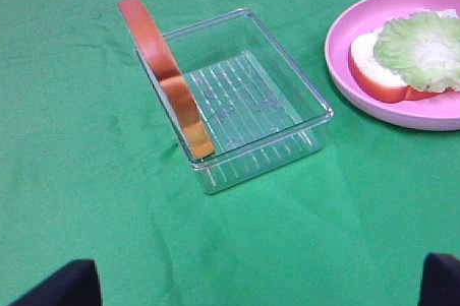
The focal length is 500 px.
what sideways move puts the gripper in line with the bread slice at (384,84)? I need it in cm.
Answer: 12.7cm right
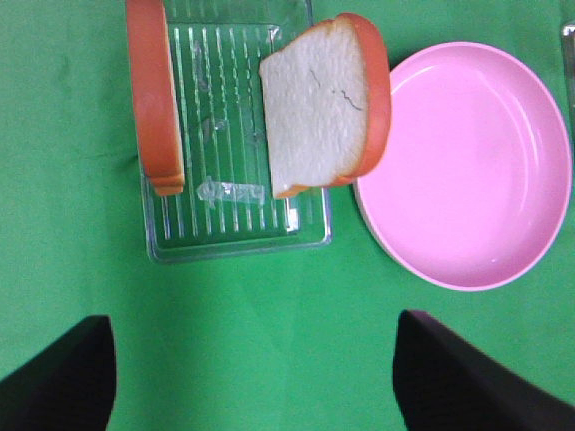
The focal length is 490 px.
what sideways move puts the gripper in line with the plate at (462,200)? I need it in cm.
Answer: 19.3cm right
